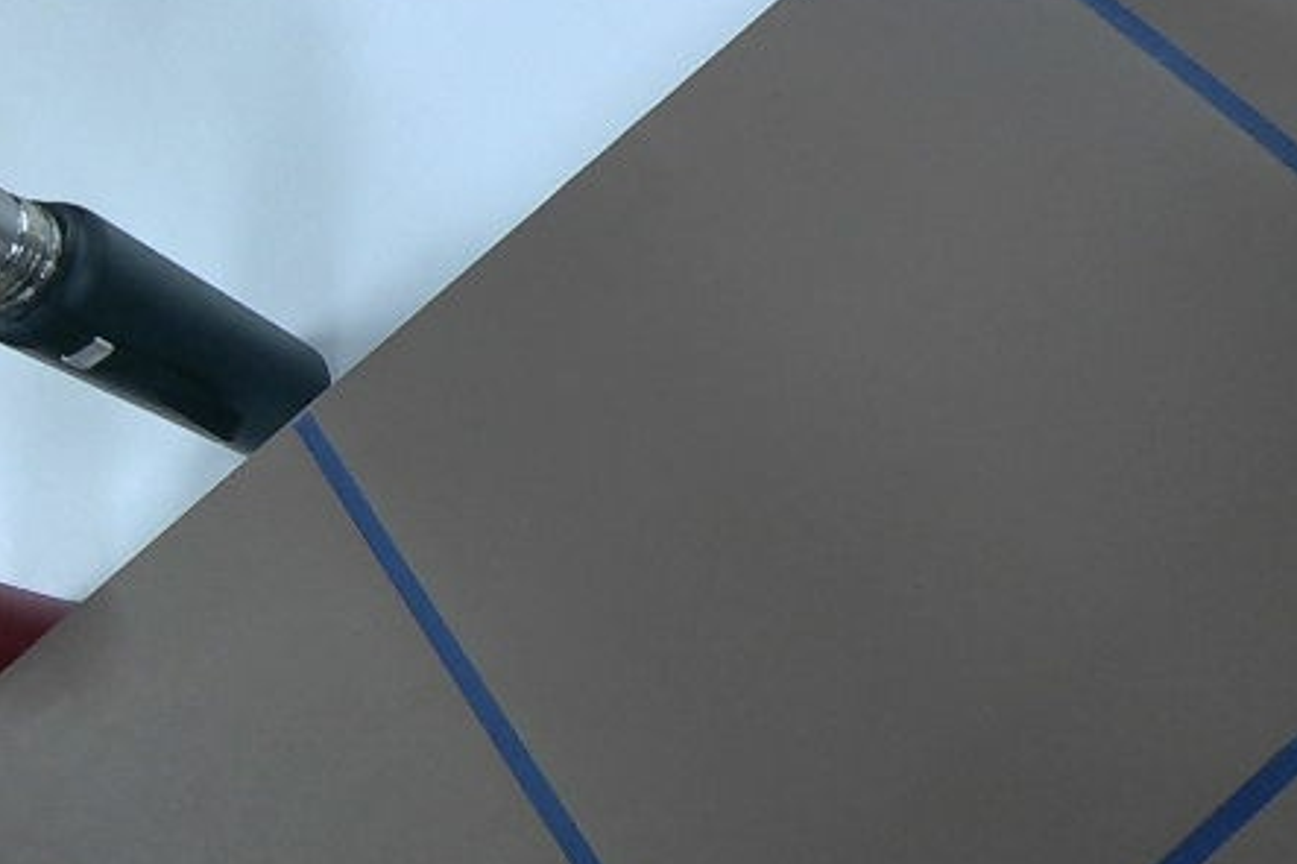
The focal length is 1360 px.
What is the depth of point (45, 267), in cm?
59.6
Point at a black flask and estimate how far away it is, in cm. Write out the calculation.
Pixel: (54, 282)
Edge pixels: (77, 376), (143, 245)
Size in the image = √((143 - 77)² + (376 - 245)²) = 147 px
Real size ≈ 6.8 cm
Distance from the camera = focal length · real size / size in the image = 1360 · 6.8 / 147 = 62.9 cm
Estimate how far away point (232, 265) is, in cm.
82.4
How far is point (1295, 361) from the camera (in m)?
0.537
